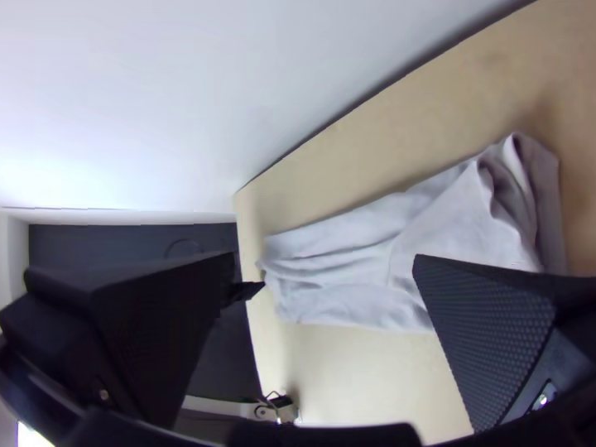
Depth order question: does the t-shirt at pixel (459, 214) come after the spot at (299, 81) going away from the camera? No.
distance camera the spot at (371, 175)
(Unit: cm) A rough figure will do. 39 cm.
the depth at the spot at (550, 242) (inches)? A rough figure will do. 7 in.
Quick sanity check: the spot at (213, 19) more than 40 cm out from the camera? No.
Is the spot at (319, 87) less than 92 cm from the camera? Yes.
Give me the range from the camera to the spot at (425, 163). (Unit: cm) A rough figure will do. 31 cm.
